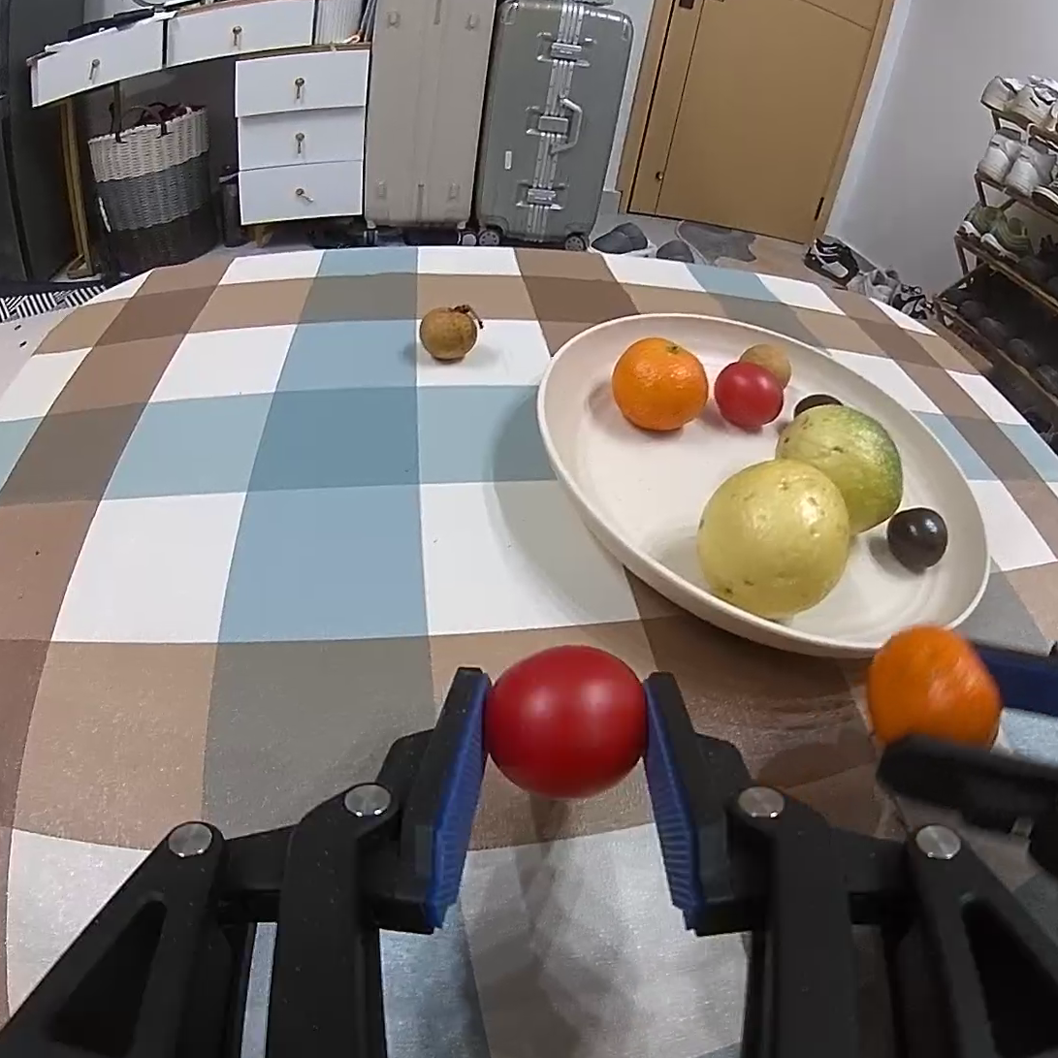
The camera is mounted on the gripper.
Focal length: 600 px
Which is safer from a crop that removes the bottom part of the photo, the orange at pixel column 658, row 382 or the red tomato at pixel column 567, row 711?

the orange

Does moving the small brown fruit at pixel column 448, row 330 a short way to the left in the image take it farther from the orange at pixel column 658, row 382?

yes

